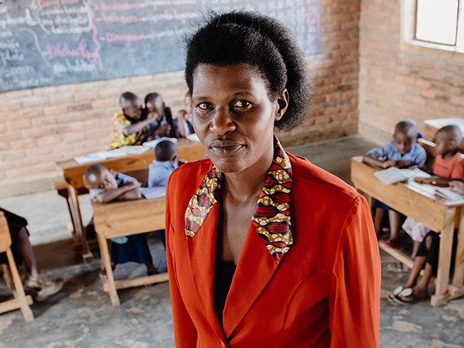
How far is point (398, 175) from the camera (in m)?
3.742
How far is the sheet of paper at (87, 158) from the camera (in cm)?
438.3
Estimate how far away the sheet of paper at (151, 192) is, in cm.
374.0
